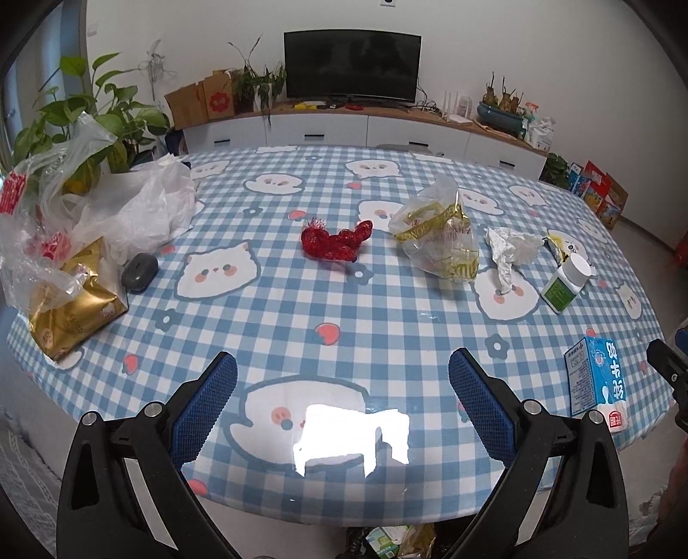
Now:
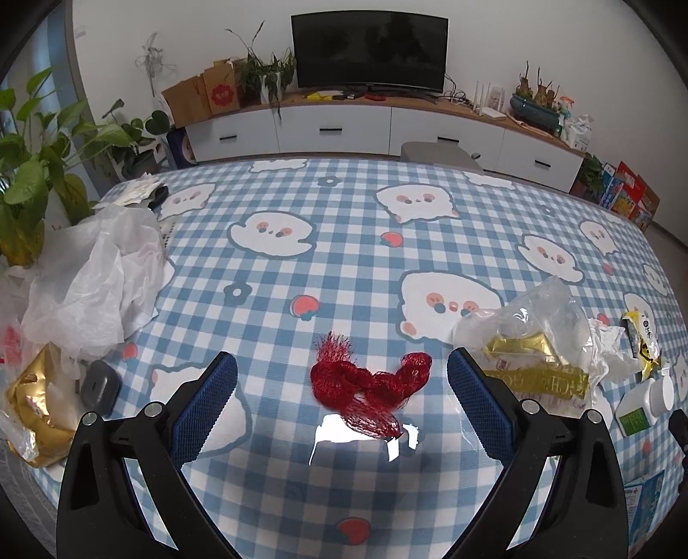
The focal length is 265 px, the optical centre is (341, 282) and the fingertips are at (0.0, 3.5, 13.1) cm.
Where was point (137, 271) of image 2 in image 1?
[178, 201]
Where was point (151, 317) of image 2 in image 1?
[187, 229]
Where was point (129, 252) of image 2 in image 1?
[170, 192]
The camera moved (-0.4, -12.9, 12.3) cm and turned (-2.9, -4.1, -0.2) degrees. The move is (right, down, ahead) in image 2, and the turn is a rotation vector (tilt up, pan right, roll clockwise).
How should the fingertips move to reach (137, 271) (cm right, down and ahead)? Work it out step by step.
Match in image 1: (178, 201)
Lens distortion: too large to triangulate
Depth ~ 22.0 cm
Right of the camera ~ -21.7 cm
Down from the camera ~ -1.1 cm
Offset = (right, down, depth) - fingertips = (-21.7, -1.1, 22.0) - (0.0, 3.5, 13.1) = (-21.7, -4.6, 8.9) cm
Between the fingers? no
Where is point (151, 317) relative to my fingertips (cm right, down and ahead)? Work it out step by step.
Match in image 1: (187, 229)
Lens distortion: too large to triangulate
Depth ~ 21.7 cm
Right of the camera ~ -19.4 cm
Down from the camera ~ 3.6 cm
Offset = (right, down, depth) - fingertips = (-19.4, 3.6, 21.7) - (0.0, 3.5, 13.1) = (-19.4, 0.1, 8.6) cm
Between the fingers? no
